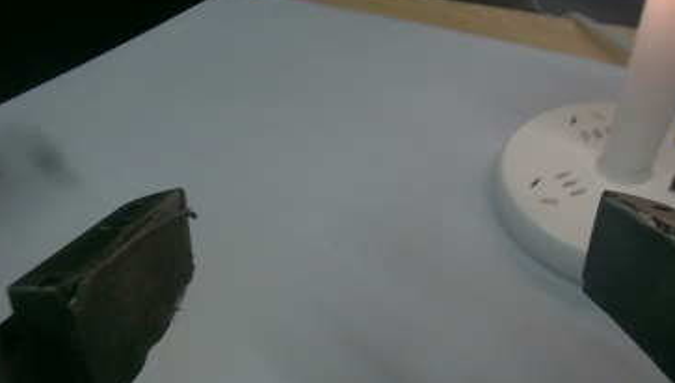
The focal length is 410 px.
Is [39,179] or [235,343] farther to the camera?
[39,179]

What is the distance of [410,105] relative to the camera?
320mm

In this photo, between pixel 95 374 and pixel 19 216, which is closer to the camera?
pixel 95 374

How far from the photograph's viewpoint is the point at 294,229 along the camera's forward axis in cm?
25.6

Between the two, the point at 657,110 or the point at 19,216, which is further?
the point at 19,216

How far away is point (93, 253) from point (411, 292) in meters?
0.171

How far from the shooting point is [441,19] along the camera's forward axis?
44.6 centimetres

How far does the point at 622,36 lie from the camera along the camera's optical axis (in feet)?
1.105

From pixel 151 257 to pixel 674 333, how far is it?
0.091 meters

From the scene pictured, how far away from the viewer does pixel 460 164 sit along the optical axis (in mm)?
265

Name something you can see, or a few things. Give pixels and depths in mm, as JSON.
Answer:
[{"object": "lit stem", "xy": [670, 62], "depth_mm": 147}]

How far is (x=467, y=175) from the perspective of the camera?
257 millimetres

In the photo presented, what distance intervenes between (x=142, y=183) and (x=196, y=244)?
0.311ft

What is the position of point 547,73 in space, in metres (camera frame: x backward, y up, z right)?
(-0.310, 0.093, 0.165)

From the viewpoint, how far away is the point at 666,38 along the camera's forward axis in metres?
0.142

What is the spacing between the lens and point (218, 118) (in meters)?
0.366

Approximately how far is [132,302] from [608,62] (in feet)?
1.225

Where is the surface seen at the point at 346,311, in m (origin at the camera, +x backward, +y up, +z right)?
(-0.211, -0.062, 0.005)
